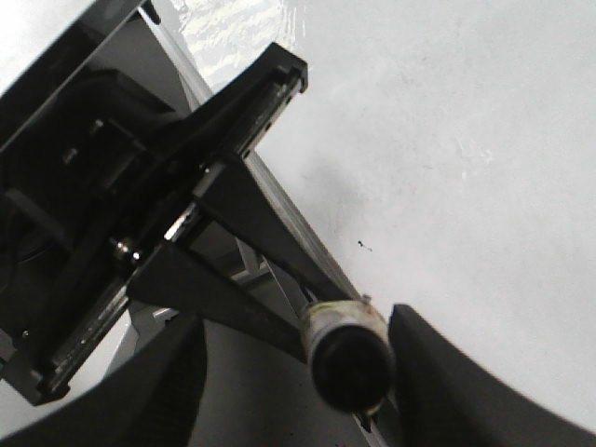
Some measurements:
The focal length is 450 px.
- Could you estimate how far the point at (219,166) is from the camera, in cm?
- It's roughly 16 cm from the lens.
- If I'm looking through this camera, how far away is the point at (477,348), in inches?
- It's 8 in away.
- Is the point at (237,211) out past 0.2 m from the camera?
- no
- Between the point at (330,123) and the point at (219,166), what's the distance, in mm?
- Somewhere around 176 mm.
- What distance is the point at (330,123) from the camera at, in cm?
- The point at (330,123) sits about 32 cm away.
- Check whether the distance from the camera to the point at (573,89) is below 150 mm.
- no
